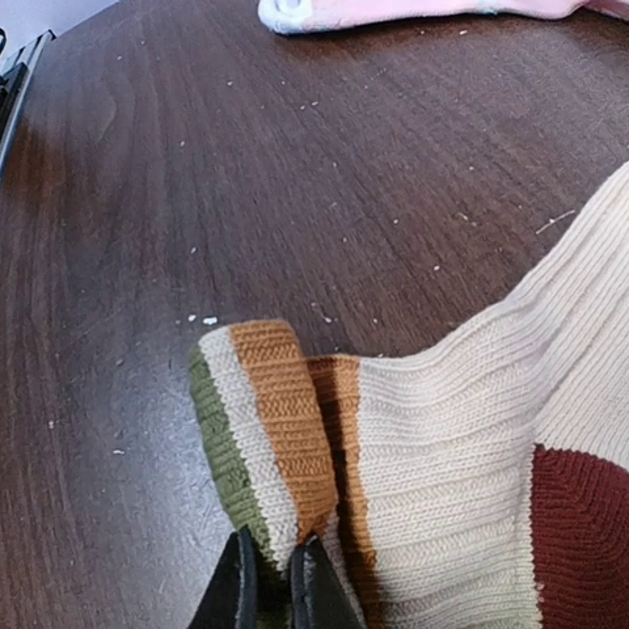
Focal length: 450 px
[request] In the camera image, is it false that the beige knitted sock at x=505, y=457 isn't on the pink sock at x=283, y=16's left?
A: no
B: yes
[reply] A: no
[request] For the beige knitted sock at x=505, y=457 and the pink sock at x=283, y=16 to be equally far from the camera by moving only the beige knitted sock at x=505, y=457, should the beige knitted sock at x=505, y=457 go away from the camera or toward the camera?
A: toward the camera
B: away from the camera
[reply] B: away from the camera
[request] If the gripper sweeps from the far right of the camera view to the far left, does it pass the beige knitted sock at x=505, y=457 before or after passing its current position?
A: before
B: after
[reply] A: before
